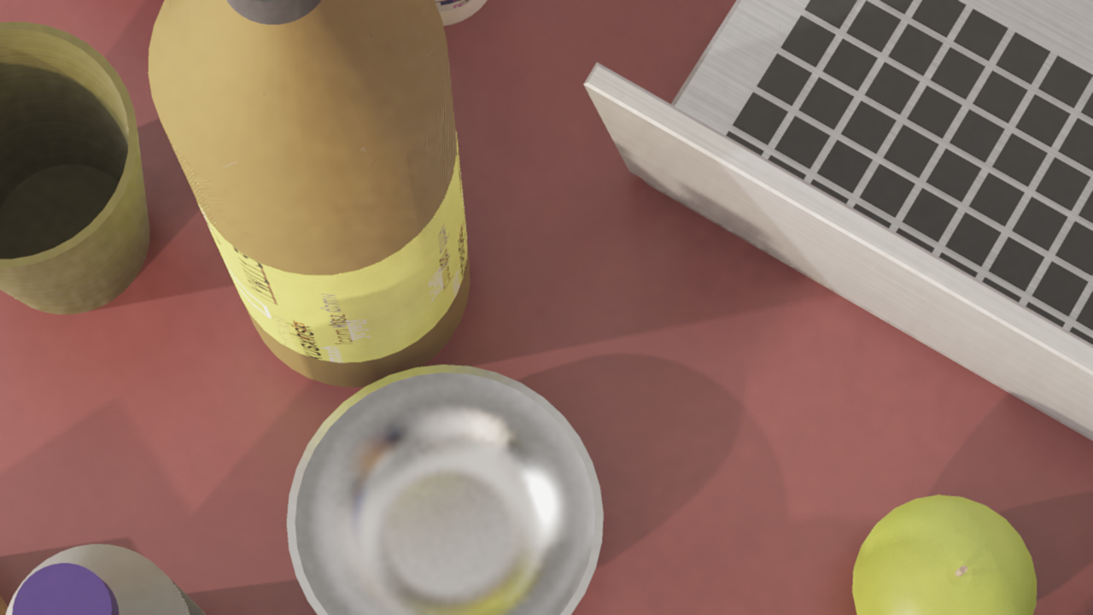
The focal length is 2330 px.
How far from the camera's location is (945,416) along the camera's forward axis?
0.90 m

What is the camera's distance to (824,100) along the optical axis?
3.005 ft

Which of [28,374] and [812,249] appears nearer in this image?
[812,249]

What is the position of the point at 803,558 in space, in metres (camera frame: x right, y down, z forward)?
(0.097, 0.095, 0.881)

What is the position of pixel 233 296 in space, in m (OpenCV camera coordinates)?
(-0.122, -0.004, 0.908)

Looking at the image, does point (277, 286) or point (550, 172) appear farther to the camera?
point (550, 172)

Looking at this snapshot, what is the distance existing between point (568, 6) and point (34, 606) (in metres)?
0.36

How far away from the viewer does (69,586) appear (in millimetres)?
704

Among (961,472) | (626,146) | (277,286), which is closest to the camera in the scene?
(277,286)

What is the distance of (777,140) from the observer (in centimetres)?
91.3

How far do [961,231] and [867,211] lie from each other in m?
0.04

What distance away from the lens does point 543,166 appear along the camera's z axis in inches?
36.30

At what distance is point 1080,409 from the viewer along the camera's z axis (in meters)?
0.81

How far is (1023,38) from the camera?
3.028 ft

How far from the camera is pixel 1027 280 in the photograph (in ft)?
2.94

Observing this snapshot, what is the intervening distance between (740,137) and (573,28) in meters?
0.08

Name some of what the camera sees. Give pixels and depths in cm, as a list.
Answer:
- bowl [445, 501]: 88.2 cm

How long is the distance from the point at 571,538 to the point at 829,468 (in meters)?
0.10
